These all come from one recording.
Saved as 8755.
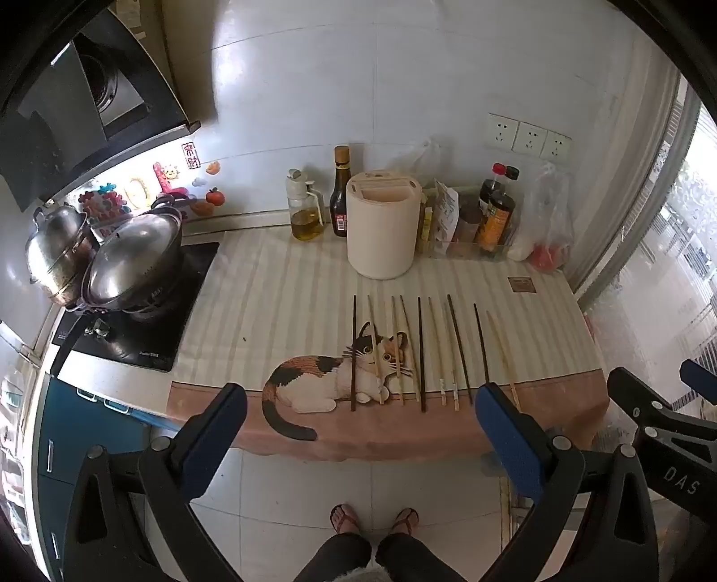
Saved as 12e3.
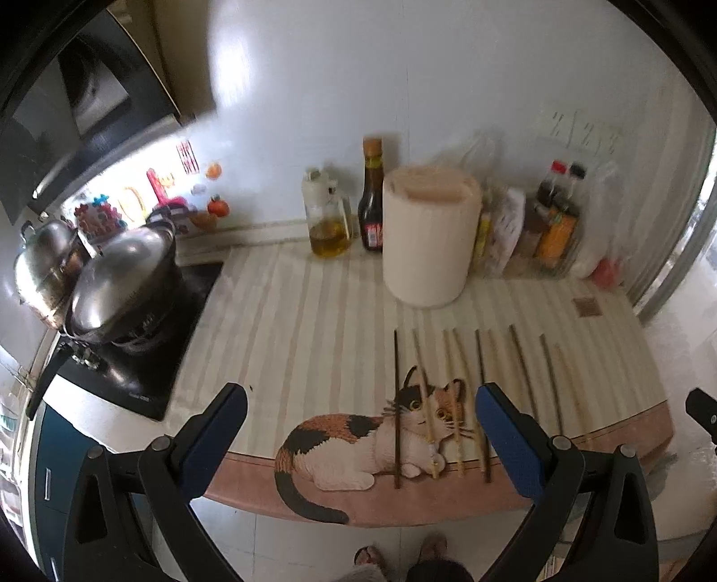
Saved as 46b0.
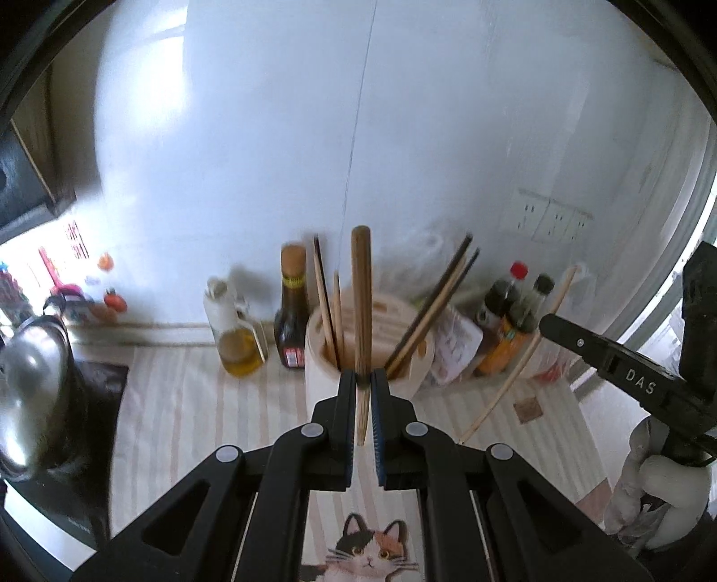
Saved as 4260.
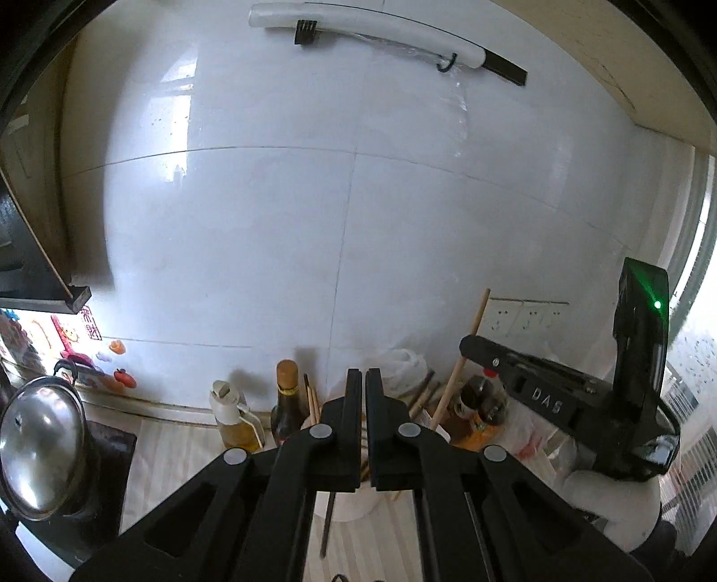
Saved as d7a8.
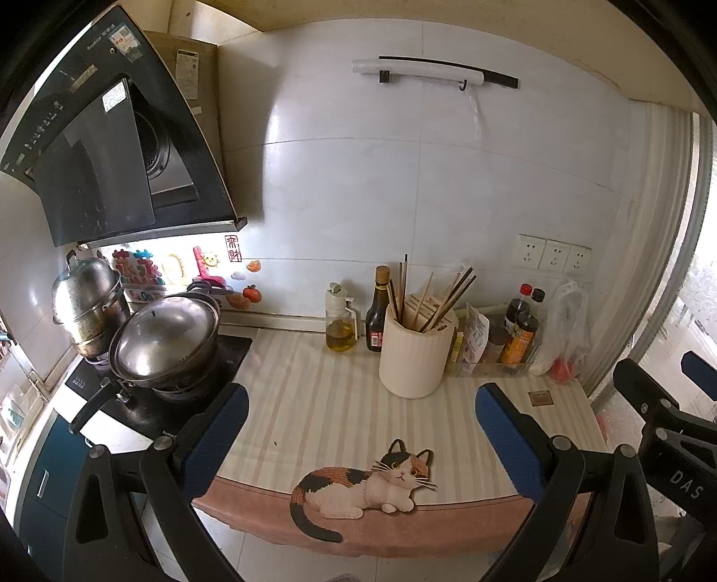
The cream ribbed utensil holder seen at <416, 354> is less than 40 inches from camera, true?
Yes.
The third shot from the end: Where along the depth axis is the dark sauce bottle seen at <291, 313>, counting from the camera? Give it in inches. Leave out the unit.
15.0
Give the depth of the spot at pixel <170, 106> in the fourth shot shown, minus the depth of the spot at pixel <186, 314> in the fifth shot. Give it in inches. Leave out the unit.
-16.2
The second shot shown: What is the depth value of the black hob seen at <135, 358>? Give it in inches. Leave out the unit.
15.7
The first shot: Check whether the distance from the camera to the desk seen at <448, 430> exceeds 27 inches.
No.
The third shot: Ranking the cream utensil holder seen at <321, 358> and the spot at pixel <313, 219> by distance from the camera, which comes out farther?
spot at pixel <313, 219>
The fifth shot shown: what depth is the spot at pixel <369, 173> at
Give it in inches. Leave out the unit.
21.0
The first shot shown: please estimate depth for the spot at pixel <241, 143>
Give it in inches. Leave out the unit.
18.4
